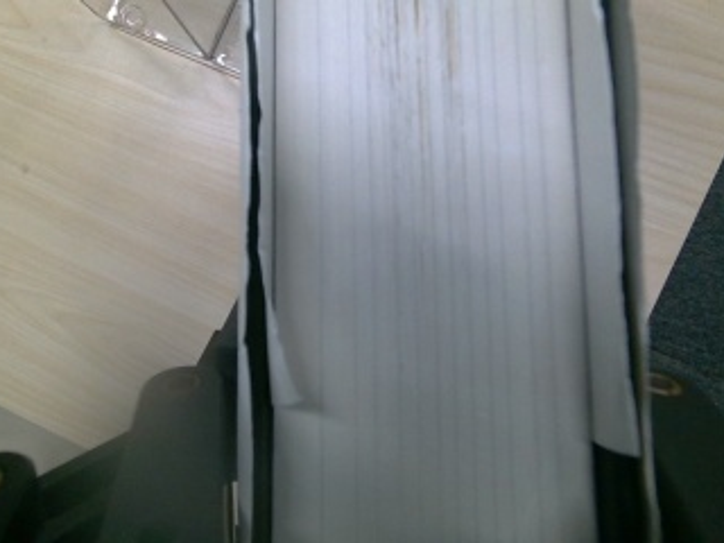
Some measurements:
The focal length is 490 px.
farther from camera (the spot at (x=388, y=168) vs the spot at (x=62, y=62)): The spot at (x=62, y=62)
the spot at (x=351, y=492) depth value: 2.6 inches
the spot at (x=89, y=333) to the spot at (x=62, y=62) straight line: 7.0 inches
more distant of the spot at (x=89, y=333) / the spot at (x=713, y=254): The spot at (x=713, y=254)
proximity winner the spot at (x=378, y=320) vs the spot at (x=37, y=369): The spot at (x=378, y=320)
